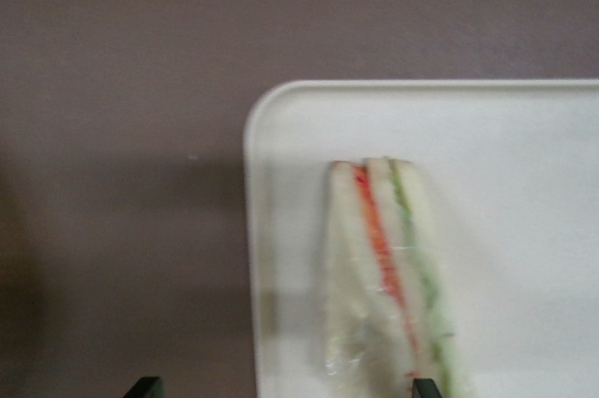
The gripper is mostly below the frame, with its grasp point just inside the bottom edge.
Compared with the fingertips, the cream tray seen at (561, 198) sits off to the side by 15.3 centimetres to the right.
The lateral and vertical move bringing the gripper in line with the wrapped wedge sandwich seen at (391, 291) is 4.9 centimetres to the right and 1.7 centimetres up.
The along-axis distance from the fingertips to the wrapped wedge sandwich seen at (391, 291) works out to 6.9 centimetres.
Judging by the wrist camera, the tool tip reaches alignment with the cream tray seen at (561, 198) by moving up.
